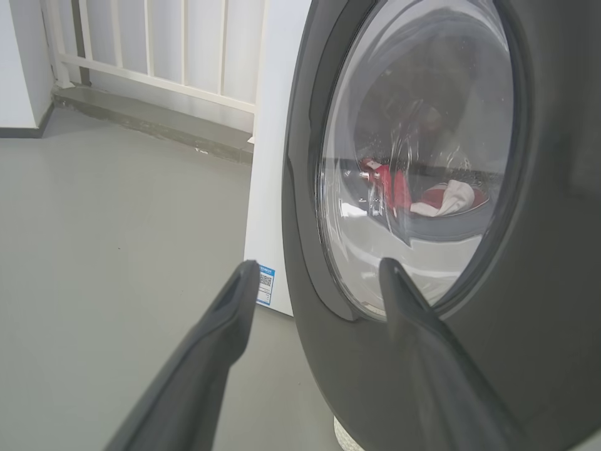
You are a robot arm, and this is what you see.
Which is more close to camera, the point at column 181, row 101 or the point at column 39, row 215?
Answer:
The point at column 39, row 215
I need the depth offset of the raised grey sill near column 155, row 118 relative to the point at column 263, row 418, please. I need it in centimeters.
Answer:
80.9 cm
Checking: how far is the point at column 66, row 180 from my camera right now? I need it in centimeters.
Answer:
93.1 cm
